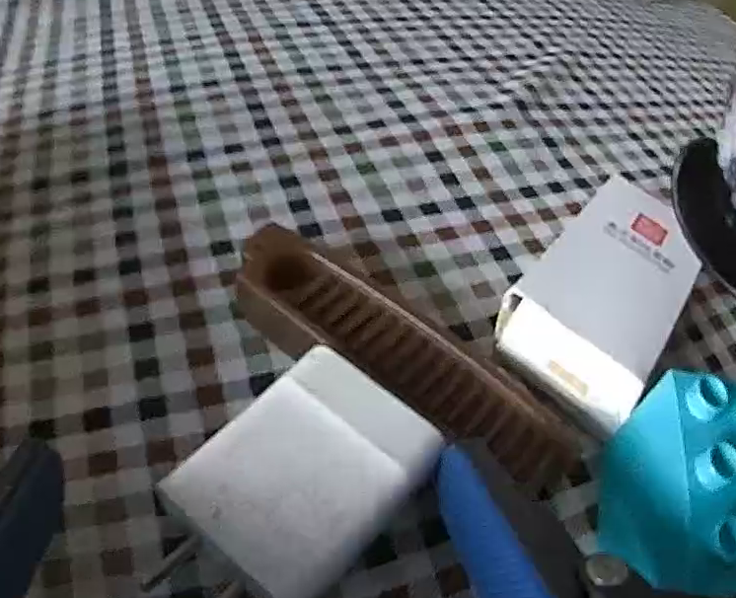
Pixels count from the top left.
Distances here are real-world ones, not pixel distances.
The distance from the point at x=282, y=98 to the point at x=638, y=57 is 23 centimetres.
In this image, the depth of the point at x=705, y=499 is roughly 10 centimetres.
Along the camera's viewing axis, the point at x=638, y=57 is 31 centimetres out.
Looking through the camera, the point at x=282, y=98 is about 22 centimetres away.
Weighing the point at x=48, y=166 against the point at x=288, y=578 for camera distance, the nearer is the point at x=288, y=578.
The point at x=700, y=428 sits 11 centimetres from the camera.
